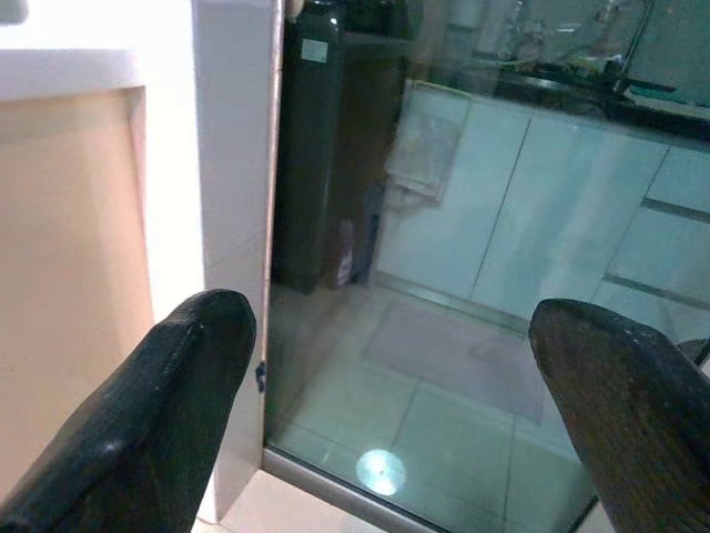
Input: What is the true 3D distance from the point at (x=202, y=18) to the point at (x=140, y=156) (millimetres)? Leave out the unit.
Output: 134
Input: ok so the point at (x=190, y=78) and the point at (x=453, y=442), which one is further away from the camera in this shot
Output: point at (x=453, y=442)
Input: Need depth of the point at (x=88, y=127) from the camera. (in millimetres) Leave out the unit.
Output: 363
Input: How do the point at (x=153, y=41) and the point at (x=422, y=491) compare, which is closer to the camera?
Output: point at (x=153, y=41)
Input: What is the Euclidean distance between the point at (x=422, y=491) and the point at (x=88, y=127) (millimetres)? Leave out the unit.
Output: 886
Input: Guess how far the point at (x=140, y=156) is from the lens. (in millimetres) Leave out the unit.
Output: 416
Input: what is distance of the point at (x=202, y=18) to the camera
(in millimetres) Leave out the unit.
Output: 395
Input: How long would a straight line from the point at (x=453, y=442) to the point at (x=190, y=78) be (millimetres)? Leave out the unit.
Output: 790
